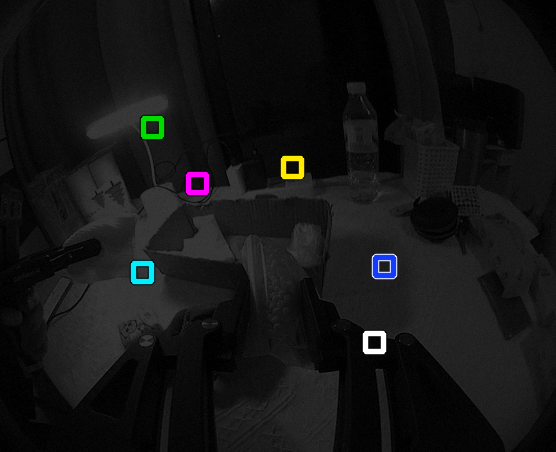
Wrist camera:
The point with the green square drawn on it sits fifty centimetres from the camera.
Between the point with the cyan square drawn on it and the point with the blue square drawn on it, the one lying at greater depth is the point with the cyan square drawn on it.
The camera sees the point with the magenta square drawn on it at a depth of sixty-nine centimetres.
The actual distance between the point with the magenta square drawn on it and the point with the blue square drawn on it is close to sixty-three centimetres.
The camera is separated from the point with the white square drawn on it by seven centimetres.
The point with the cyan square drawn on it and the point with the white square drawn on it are thirty-nine centimetres apart.
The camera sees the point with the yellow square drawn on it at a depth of ninety-three centimetres.
